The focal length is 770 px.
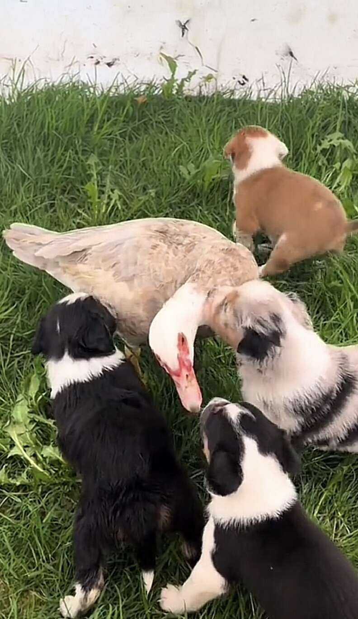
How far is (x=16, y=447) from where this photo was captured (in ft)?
8.66

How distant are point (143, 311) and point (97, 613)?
93 centimetres

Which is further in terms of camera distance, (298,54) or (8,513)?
(298,54)

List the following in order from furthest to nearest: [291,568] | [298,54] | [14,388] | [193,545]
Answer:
[298,54] > [14,388] > [193,545] > [291,568]

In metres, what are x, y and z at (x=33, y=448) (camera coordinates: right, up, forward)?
(-0.50, -0.48, 2.65)

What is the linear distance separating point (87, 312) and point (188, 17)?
7.74 feet

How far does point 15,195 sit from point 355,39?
2030 millimetres

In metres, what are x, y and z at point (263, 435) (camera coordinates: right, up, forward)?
(0.22, -0.33, 2.04)

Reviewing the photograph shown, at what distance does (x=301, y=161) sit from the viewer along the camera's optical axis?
3557mm

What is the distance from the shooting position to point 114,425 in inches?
89.3

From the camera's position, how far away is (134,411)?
2314 mm

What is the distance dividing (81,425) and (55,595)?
55 cm

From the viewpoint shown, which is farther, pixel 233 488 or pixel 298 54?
pixel 298 54

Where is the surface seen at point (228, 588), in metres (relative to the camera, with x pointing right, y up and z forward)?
(0.14, -0.78, 2.15)

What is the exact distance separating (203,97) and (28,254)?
63.2 inches

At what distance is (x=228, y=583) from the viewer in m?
2.13

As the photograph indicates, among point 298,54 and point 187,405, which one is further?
point 298,54

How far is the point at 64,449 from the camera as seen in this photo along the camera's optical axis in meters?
2.38

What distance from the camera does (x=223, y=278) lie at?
2479mm

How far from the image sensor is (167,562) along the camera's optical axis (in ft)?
7.92

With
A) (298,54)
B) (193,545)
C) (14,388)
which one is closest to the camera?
(193,545)

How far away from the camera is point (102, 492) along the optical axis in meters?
2.23

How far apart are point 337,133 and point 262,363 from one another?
1.67m
